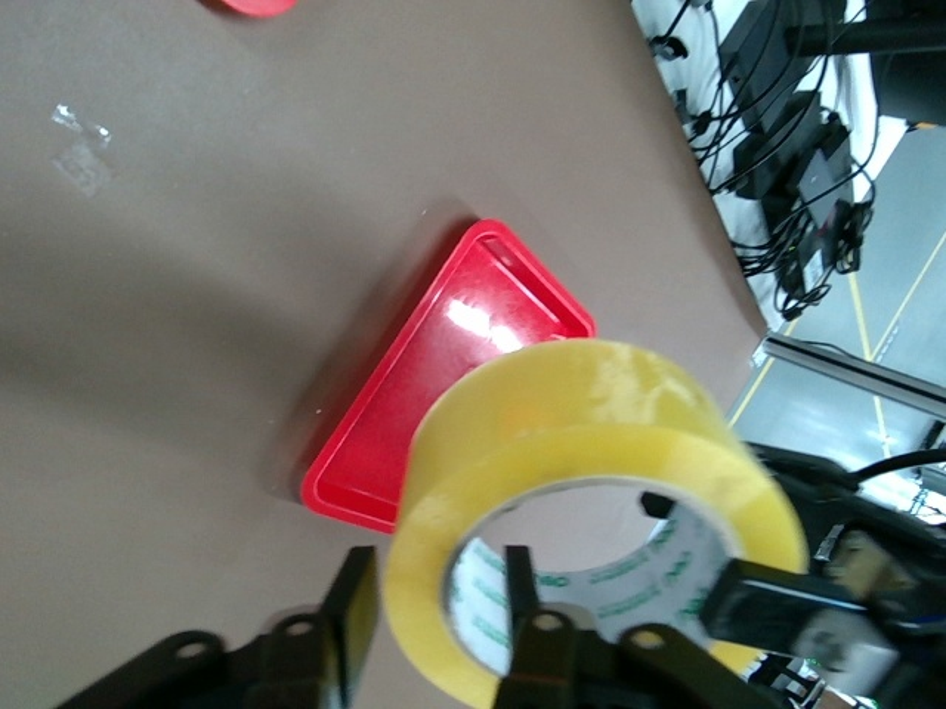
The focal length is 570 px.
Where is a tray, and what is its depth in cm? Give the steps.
Pixel: (427, 386)
Edge pixels: (302, 500), (543, 267)
Apparent span = sqrt((543 - 302)^2 + (500 - 267)^2) = 335 px
True span ≈ 35.3 cm
Depth = focal length * true span / apparent span = 570 * 35.3 / 335 = 60.1 cm
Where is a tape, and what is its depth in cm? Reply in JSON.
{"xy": [591, 430], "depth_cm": 15.6}
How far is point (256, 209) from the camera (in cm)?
45.2
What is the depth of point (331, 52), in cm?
44.3
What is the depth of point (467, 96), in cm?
53.4
